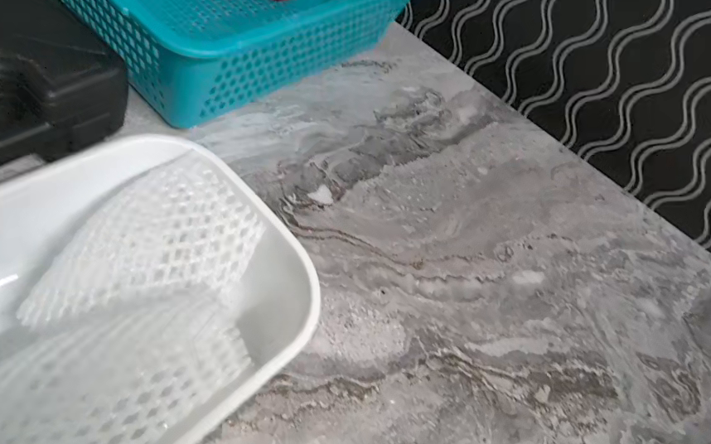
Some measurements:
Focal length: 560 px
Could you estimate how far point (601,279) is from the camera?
It's 51.0 centimeters away.

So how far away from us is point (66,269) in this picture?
It's about 28.0 centimeters away.

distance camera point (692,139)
Roughly 60.2 centimeters.

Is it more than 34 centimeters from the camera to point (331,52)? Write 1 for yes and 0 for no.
1

